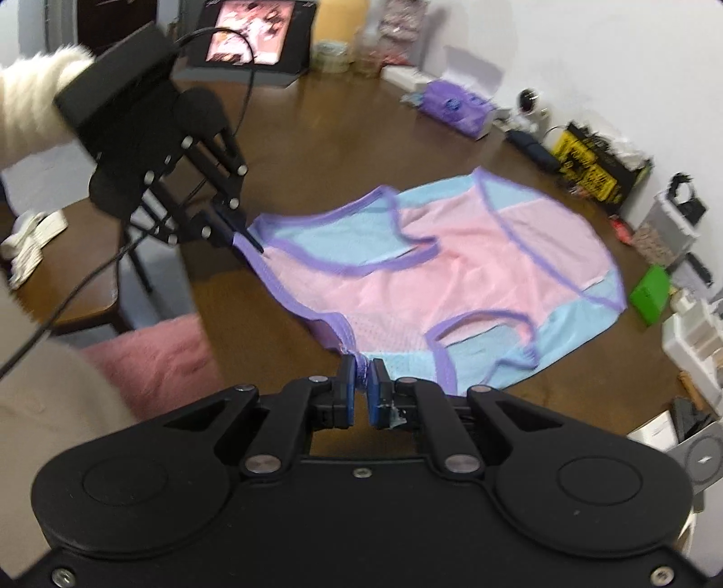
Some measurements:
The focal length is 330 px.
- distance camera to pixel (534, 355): 11 inches
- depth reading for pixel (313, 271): 12 inches
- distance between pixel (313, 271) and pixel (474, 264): 7 inches
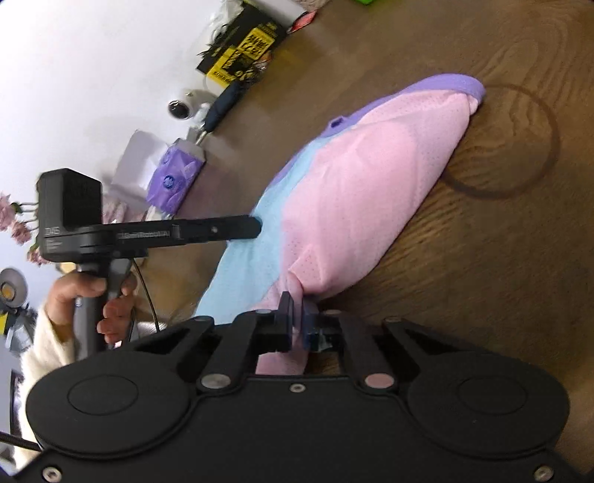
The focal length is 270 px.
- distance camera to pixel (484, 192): 4 inches
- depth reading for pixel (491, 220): 4 inches
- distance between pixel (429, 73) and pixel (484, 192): 4 inches
